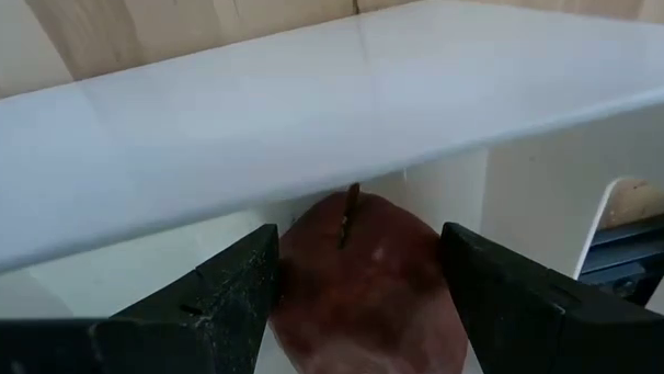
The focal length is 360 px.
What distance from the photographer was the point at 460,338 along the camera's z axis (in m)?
0.104

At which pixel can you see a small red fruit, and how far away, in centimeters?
(363, 284), 9.4 centimeters

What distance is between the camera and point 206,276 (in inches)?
2.79

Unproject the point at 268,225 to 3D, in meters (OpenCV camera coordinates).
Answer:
(-0.018, 0.011, 0.102)

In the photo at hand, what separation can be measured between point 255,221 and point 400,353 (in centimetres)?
7.5

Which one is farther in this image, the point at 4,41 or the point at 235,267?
the point at 4,41

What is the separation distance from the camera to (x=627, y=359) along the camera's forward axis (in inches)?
1.90

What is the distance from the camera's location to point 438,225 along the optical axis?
161 mm

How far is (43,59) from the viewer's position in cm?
10.5

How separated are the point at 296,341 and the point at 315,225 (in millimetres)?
32

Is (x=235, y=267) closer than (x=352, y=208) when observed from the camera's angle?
Yes

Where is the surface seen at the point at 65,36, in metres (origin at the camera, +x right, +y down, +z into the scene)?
(-0.077, -0.043, 0.102)

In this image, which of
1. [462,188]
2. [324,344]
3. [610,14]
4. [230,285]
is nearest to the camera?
[230,285]

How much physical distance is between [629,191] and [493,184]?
0.070 m

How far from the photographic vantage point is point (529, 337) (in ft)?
0.222

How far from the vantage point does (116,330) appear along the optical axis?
36 mm

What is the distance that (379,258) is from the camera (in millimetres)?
98

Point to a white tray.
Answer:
[313,119]

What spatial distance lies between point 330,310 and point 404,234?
30mm
